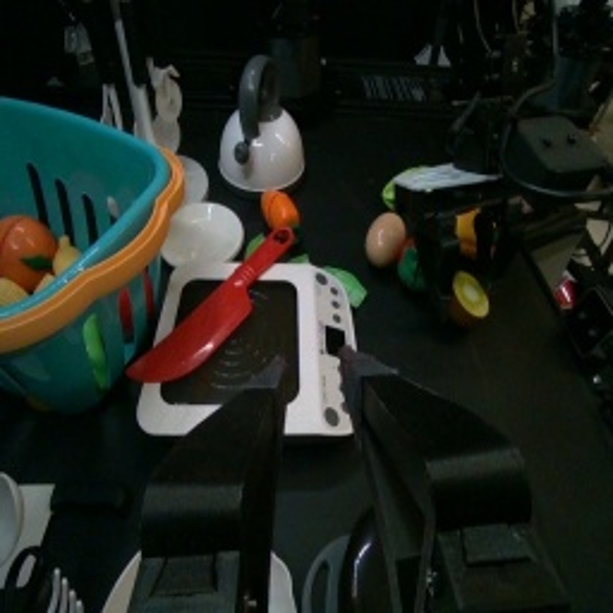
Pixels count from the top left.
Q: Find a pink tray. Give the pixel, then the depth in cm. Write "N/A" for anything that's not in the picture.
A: N/A
Q: Give the 3D distance separating the spot at pixel column 37, row 425 and the spot at pixel column 15, row 240. Measure in cm.
A: 13.7
Q: When you look at this photo, can you tell me which of the two, the kettle or the spot at pixel column 360, row 111, is positioned farther away from the camera that took it? Write "N/A" for anything that's not in the picture.
A: spot at pixel column 360, row 111
Q: How far back from the lens is the spot at pixel column 592, row 499 in cm?
A: 31.7
